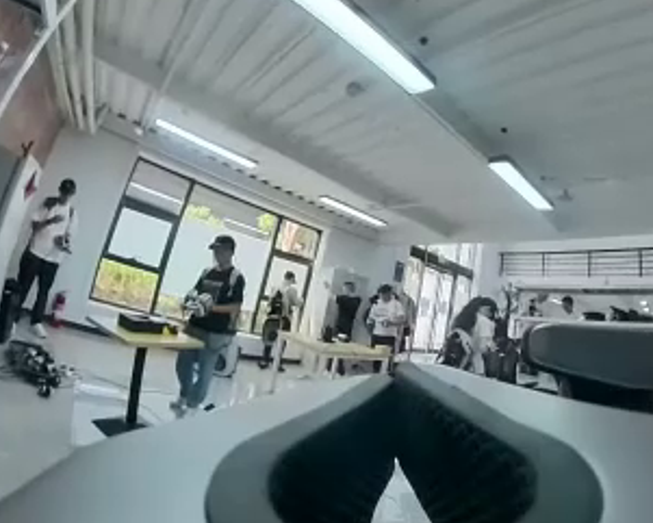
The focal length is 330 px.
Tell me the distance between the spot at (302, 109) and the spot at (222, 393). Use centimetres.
305 centimeters
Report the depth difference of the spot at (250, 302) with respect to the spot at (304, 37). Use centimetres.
373 centimeters
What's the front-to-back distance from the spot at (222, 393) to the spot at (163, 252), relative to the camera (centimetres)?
151 centimeters
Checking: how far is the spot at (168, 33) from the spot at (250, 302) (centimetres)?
430 centimeters
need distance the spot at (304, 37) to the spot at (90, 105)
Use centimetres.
264 centimeters
